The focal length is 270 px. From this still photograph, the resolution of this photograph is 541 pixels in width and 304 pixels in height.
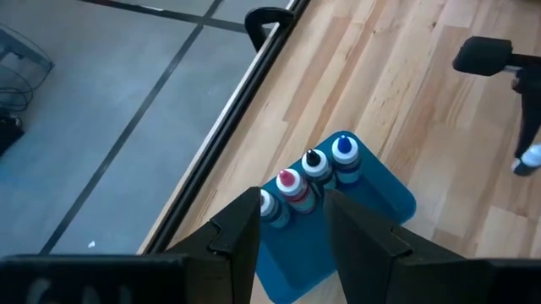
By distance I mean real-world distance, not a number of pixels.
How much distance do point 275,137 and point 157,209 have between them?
128.5cm

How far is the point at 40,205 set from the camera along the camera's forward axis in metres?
1.784

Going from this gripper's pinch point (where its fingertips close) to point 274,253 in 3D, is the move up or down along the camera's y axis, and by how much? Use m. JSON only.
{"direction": "down", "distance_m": 0.116}

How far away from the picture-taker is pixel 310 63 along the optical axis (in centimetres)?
49.7

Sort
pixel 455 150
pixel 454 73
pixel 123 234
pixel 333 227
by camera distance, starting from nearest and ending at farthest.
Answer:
1. pixel 333 227
2. pixel 455 150
3. pixel 454 73
4. pixel 123 234

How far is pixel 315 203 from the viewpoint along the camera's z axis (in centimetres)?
37.5

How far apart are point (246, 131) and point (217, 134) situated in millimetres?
50

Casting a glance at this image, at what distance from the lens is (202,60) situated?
75.71 inches

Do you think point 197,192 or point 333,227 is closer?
point 333,227

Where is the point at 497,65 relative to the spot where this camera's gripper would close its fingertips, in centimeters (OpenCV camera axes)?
(20.8, -10.6, 15.2)

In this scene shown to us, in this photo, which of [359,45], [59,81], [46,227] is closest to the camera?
[359,45]

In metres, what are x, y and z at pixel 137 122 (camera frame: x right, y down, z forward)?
(-0.920, -0.225, 1.851)

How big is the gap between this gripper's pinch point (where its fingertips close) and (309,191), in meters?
0.229

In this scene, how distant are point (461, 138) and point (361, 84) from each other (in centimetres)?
16.5

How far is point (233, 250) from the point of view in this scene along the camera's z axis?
2.38 inches

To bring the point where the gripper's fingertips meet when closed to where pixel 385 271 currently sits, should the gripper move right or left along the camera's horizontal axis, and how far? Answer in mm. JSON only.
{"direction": "right", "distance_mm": 17}

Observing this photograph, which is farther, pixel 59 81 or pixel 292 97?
pixel 59 81

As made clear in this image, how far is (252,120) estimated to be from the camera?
1.579 feet

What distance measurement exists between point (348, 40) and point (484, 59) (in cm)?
26.3

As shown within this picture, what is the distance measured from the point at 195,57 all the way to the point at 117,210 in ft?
3.758

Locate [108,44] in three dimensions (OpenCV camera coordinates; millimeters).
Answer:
(-1427, -964, 2357)

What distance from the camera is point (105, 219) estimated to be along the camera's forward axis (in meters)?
1.590

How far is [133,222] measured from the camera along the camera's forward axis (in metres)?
1.526

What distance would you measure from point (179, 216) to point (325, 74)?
1.118 ft

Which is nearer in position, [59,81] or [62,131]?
[62,131]

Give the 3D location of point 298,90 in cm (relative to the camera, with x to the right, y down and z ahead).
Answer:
(4.6, -11.2, 47.9)

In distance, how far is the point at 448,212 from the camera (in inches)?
13.18
